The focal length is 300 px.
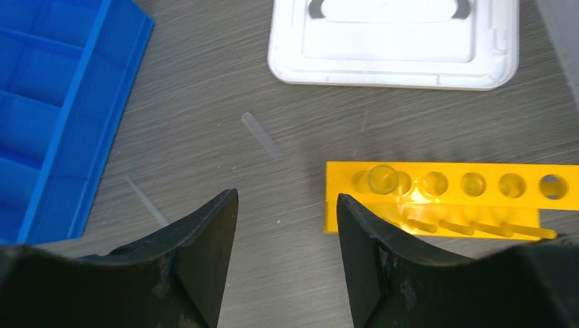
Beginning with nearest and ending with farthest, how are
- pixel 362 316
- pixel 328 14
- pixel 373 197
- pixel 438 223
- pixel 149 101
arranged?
1. pixel 362 316
2. pixel 373 197
3. pixel 438 223
4. pixel 328 14
5. pixel 149 101

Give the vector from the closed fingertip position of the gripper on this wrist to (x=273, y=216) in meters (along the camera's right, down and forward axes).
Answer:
(-0.020, 0.049, 0.227)

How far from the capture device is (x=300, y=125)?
38.5cm

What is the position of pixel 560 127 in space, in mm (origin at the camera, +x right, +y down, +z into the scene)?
(313, -44, 340)

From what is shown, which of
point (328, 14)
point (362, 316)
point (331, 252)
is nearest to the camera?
point (362, 316)

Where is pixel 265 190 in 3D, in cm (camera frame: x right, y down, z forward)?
(-3.3, 3.3, 38.2)

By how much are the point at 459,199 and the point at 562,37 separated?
0.27 meters

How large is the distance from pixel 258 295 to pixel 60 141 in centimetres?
29.8

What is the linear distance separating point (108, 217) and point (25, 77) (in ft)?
0.86

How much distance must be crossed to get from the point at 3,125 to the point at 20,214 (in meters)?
0.14

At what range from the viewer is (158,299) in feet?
0.21

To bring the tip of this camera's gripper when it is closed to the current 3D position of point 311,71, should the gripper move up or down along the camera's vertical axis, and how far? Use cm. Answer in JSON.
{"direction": "up", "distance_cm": 13.8}

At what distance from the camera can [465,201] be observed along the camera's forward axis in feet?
0.85

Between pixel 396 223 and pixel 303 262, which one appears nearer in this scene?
pixel 396 223

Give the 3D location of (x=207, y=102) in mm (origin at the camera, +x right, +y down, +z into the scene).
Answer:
(-115, -87, 408)

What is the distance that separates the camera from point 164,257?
0.07 meters

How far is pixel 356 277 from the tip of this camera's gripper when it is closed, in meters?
0.06

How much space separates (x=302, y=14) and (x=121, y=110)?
0.29 meters

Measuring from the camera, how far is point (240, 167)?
391 mm

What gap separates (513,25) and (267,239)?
1.289ft

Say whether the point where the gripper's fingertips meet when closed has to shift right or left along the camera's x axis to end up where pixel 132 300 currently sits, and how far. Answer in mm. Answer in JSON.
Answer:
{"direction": "left", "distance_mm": 27}

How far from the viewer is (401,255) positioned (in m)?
0.07

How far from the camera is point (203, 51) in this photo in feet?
1.37

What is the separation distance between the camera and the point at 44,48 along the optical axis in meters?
0.43

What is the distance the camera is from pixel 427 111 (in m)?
0.36

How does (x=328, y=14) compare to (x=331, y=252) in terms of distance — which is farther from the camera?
(x=328, y=14)

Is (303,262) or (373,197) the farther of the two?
(303,262)
